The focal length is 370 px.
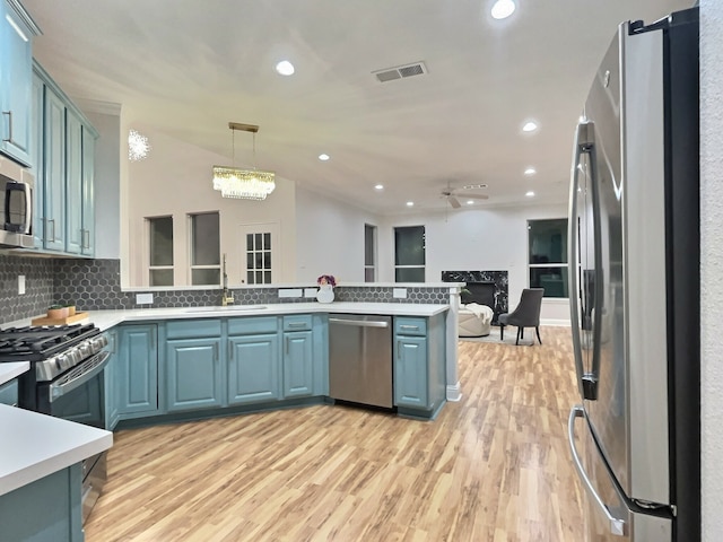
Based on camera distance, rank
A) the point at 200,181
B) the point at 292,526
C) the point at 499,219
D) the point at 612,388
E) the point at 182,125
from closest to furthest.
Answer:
the point at 612,388 → the point at 292,526 → the point at 182,125 → the point at 200,181 → the point at 499,219

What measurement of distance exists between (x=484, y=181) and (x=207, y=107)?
4380 millimetres

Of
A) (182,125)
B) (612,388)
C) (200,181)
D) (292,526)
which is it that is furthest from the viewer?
(200,181)

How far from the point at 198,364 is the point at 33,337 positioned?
131 centimetres

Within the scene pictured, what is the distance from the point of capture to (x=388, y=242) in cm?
952

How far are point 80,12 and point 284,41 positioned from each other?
1134 mm

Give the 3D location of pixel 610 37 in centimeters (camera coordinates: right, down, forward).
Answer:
(153, -143, 228)

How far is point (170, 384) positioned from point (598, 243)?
3047 millimetres

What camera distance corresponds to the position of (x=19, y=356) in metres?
1.57

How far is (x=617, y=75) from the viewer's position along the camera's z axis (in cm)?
79

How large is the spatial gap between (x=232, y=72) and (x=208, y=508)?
9.10ft

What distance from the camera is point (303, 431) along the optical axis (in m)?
2.84

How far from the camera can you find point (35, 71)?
6.97 feet

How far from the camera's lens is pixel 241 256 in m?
6.30

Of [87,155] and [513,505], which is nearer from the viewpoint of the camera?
[513,505]

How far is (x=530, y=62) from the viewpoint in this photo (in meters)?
2.54

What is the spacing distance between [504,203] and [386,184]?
3.34 metres

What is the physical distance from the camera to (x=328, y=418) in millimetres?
3102

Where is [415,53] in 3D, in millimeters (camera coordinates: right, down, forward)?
(355, -1438, 2457)

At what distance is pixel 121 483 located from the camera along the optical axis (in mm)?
2105

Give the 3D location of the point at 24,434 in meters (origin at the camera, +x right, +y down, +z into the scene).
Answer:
(-0.73, 0.35, 0.81)

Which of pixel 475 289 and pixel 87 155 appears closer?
pixel 87 155
